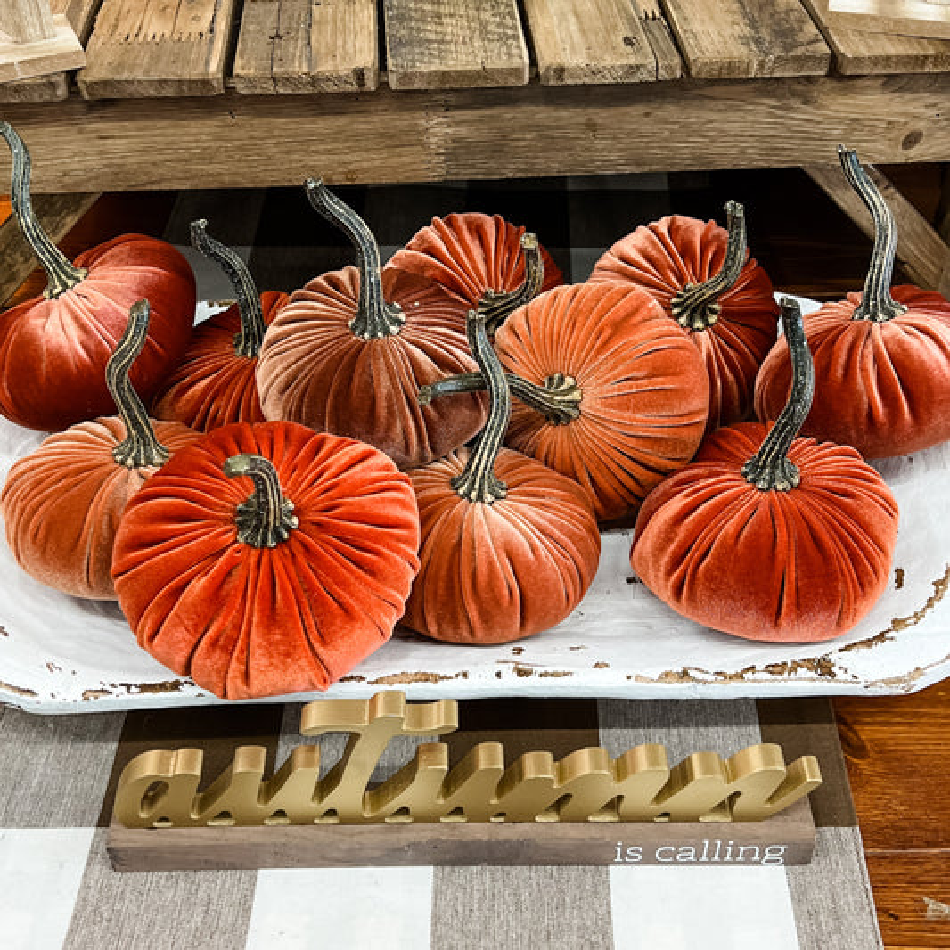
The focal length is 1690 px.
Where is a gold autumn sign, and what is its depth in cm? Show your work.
Location: (453, 783)
Opposite edges: (122, 778), (817, 783)
Apparent size = √((817 − 122)² + (783 − 778)²) = 695 px
Actual size ≈ 30.2 cm
Depth = focal length × actual size / apparent size = 1690 × 30.2 / 695 = 73.4 cm
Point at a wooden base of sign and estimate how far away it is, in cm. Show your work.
Location: (466, 847)
Opposite edges: (107, 847), (813, 842)
Apparent size = √((813 − 107)² + (847 − 842)²) = 706 px
Actual size ≈ 31.3 cm
Depth = focal length × actual size / apparent size = 1690 × 31.3 / 706 = 74.9 cm
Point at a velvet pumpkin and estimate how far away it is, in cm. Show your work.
Location: (770, 526)
Opposite edges: (678, 612), (849, 448)
Apparent size = √((849 − 678)² + (612 − 448)²) = 237 px
Actual size ≈ 10.8 cm
Depth = focal length × actual size / apparent size = 1690 × 10.8 / 237 = 77.0 cm
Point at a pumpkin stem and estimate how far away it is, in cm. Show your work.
Location: (790, 416)
Opposite edges: (770, 491), (797, 303)
Apparent size = √((797 − 770)² + (491 − 303)²) = 190 px
Actual size ≈ 8.6 cm
Depth = focal length × actual size / apparent size = 1690 × 8.6 / 190 = 76.5 cm
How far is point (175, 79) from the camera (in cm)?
96.4
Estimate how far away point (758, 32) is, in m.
0.99
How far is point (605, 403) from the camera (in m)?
0.82
